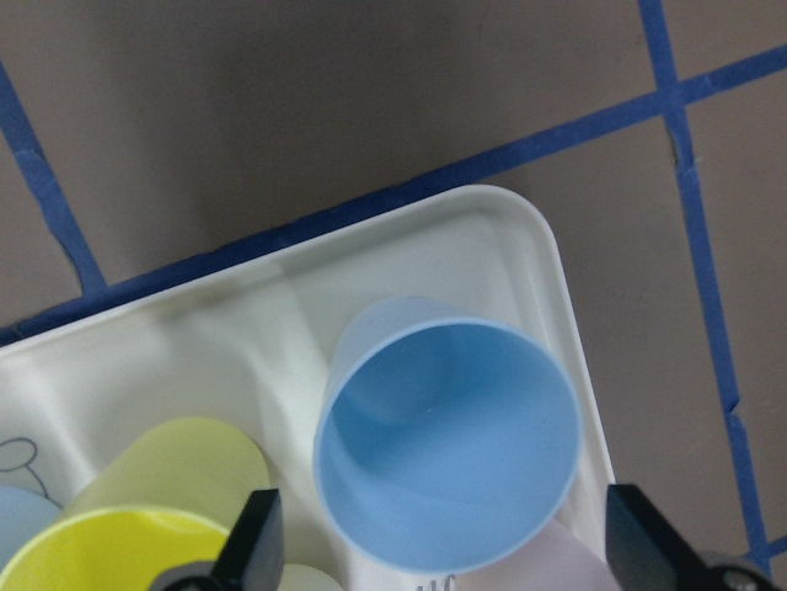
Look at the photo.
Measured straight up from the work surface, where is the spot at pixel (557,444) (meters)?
Approximately 0.071 metres.
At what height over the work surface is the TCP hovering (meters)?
Approximately 0.084 metres.
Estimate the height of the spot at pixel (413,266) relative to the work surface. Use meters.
Approximately 0.000 metres.
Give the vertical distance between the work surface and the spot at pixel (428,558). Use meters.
Approximately 0.078 metres.
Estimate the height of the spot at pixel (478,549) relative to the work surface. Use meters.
Approximately 0.079 metres.
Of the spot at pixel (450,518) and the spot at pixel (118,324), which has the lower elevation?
The spot at pixel (118,324).
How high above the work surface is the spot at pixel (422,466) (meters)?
Approximately 0.034 metres.
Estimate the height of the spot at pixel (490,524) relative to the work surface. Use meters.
Approximately 0.072 metres.
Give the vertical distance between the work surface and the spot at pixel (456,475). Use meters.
Approximately 0.046 metres.
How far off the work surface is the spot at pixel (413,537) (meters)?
Approximately 0.069 metres.
